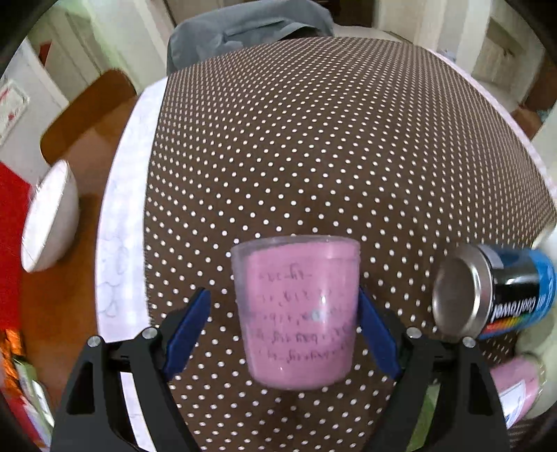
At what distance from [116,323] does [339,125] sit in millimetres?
257

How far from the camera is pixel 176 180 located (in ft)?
0.55

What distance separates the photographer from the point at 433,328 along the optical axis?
0.335 feet

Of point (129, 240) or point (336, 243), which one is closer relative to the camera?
point (336, 243)

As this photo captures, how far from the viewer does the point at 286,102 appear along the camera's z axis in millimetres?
189

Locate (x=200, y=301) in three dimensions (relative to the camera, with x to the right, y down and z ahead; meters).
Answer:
(-0.040, 0.035, 0.100)

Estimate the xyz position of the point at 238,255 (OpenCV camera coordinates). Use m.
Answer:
(-0.018, 0.010, 0.094)

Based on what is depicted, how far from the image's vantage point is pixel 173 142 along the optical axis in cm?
18.9

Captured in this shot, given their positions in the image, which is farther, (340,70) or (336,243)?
(340,70)

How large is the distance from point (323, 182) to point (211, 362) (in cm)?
14.5

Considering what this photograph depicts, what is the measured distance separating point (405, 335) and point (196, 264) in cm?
12.9

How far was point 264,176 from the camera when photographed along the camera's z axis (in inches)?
6.18

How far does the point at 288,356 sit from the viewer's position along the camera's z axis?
0.265 feet

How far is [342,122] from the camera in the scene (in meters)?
0.17

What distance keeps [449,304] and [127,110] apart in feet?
1.55

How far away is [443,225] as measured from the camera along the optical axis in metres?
0.13

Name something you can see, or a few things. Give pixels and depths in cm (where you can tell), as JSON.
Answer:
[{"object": "white bowl", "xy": [49, 226]}, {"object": "pink plastic cup", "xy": [296, 313], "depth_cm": 8.2}]

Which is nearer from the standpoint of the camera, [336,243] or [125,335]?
[336,243]
